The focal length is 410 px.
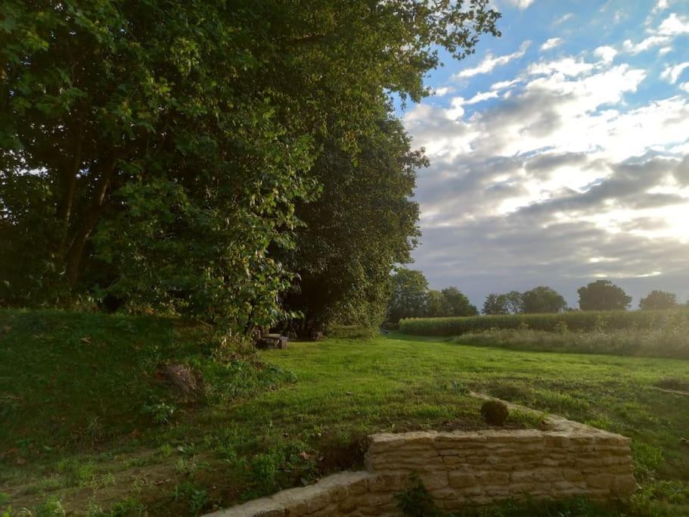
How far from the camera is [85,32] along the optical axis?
21.2ft

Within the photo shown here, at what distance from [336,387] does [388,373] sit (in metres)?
2.25

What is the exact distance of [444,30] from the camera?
9.30m

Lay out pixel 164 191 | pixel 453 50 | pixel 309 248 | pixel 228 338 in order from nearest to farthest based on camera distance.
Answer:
pixel 164 191
pixel 228 338
pixel 453 50
pixel 309 248

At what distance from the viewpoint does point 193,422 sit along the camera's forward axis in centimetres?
599

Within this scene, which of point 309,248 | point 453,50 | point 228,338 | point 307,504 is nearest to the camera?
point 307,504

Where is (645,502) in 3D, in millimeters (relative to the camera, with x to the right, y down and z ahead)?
(3851, 3116, 5227)

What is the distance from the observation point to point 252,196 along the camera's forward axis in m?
6.99

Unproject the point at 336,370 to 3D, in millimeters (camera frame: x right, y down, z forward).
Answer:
(-201, 2706, 9875)

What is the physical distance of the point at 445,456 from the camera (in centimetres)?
504

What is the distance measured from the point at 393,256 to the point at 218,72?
12912 millimetres

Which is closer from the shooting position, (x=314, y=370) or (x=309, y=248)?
(x=314, y=370)

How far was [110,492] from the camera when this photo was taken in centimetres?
404

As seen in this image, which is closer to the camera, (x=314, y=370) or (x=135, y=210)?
(x=135, y=210)

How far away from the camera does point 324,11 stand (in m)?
8.54

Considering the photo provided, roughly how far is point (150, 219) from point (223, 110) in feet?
11.5

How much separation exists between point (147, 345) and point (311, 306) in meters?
12.7

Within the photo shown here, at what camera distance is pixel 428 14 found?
9.01 m

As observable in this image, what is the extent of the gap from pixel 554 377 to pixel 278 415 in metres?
7.13

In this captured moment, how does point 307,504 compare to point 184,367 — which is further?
point 184,367

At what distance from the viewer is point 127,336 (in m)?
7.42

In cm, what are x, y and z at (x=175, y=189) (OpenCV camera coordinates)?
(-263, -107, 638)

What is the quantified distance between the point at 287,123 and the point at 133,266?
521 centimetres
